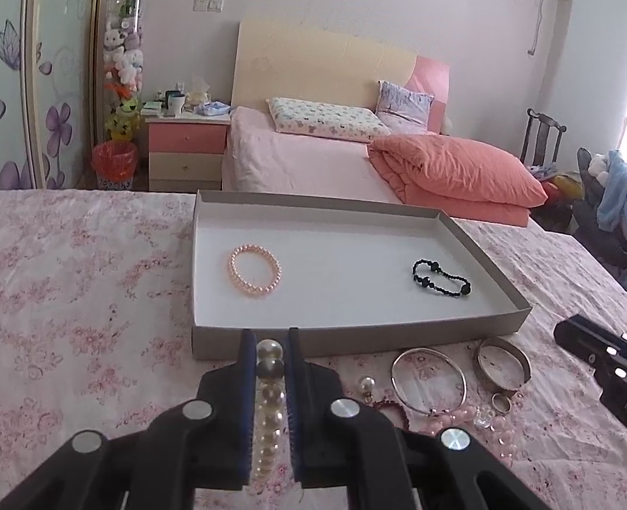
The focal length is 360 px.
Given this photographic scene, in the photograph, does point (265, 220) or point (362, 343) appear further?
point (265, 220)

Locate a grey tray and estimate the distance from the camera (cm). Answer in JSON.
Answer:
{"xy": [359, 335], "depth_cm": 26.2}

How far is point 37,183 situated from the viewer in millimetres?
1219

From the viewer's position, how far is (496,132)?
2.710 meters

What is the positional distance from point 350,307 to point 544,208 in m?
2.483

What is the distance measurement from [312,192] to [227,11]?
1.414m

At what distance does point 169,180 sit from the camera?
1.918 metres

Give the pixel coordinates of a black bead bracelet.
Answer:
(440, 276)

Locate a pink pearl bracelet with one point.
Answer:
(255, 272)

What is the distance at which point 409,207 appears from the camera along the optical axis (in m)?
0.472

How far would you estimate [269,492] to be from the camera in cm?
17.4

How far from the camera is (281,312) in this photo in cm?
30.1

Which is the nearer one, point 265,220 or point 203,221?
point 203,221

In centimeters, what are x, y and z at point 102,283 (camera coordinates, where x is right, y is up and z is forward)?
(-18.6, -2.6, 27.9)

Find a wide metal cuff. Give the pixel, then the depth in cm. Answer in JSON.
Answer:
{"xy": [502, 359], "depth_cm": 30.7}

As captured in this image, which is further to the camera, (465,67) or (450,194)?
(465,67)

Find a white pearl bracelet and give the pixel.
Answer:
(267, 414)

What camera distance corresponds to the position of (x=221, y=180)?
2.008m

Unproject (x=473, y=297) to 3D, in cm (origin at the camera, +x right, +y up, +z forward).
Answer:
(18.4, -4.8, 38.0)

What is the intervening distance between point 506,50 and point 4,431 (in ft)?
10.974

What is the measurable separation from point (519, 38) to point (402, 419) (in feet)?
10.762

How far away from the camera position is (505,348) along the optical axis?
31.7cm
